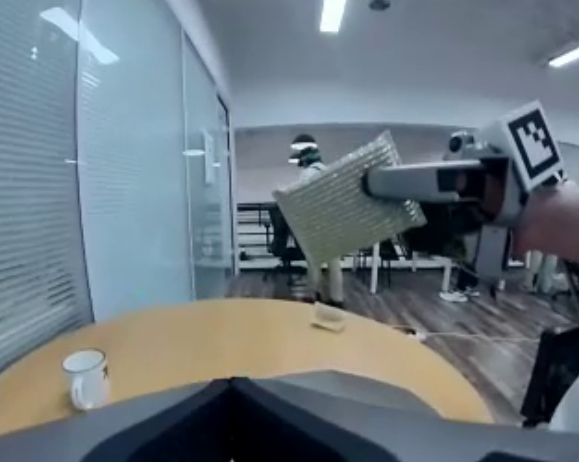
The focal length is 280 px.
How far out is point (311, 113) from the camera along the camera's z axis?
3.654 m

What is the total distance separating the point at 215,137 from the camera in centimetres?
279.0

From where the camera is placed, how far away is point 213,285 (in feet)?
8.375

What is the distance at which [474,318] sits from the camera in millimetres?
2624

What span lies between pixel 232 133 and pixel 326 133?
1444 mm

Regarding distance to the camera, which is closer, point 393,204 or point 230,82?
point 393,204

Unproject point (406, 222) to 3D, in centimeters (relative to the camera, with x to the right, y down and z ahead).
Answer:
(11.2, -0.8, 26.7)

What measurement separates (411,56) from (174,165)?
3.490 metres

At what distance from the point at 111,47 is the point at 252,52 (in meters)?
3.007

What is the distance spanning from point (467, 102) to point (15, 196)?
4.649m

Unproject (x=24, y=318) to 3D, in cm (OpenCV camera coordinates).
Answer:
(-66.0, 22.6, 49.0)

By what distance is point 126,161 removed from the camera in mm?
1027

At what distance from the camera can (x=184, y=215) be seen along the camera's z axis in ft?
5.778

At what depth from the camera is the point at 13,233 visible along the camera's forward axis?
1.549 ft

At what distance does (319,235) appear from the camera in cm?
27.7

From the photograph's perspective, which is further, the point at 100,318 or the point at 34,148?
the point at 100,318

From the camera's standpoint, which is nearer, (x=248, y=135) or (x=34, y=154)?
(x=34, y=154)

